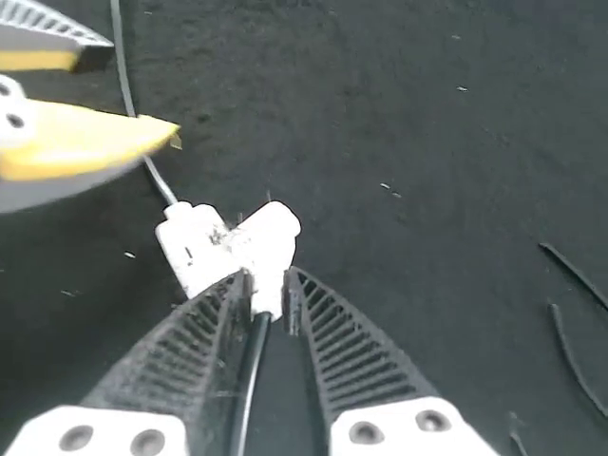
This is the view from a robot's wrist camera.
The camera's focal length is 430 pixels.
**Question:** Out of the spot at 191,93 and the spot at 446,416, which one is the farther away?
**Answer:** the spot at 191,93

**Question:** Tell me the distance from the viewpoint to the spot at 514,64. I need it in meters.
**Answer:** 0.278 meters

**Question:** distance from camera to the spot at 86,411 in meters?
**Answer:** 0.070 meters

**Question:** In the actual world, the spot at 446,416 is how far from the spot at 86,411 in meters?
**Answer:** 0.060 meters

